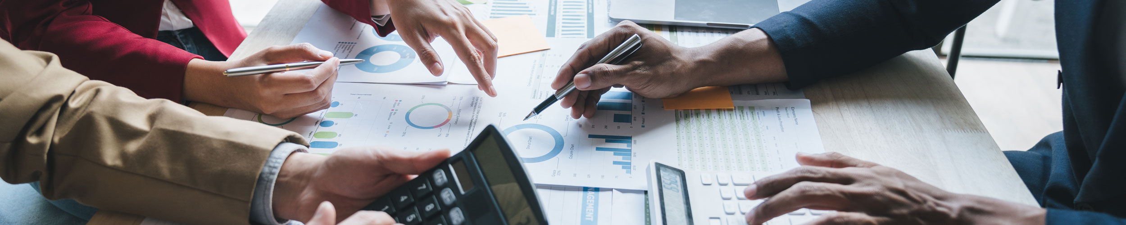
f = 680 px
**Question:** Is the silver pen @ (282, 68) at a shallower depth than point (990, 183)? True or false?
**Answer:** false

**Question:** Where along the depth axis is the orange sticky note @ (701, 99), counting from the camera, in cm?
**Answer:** 69 cm

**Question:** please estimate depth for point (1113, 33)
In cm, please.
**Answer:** 60 cm

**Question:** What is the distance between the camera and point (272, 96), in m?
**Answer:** 0.66 m

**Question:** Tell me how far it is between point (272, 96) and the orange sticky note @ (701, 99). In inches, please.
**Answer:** 17 in

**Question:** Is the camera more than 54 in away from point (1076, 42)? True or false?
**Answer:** false

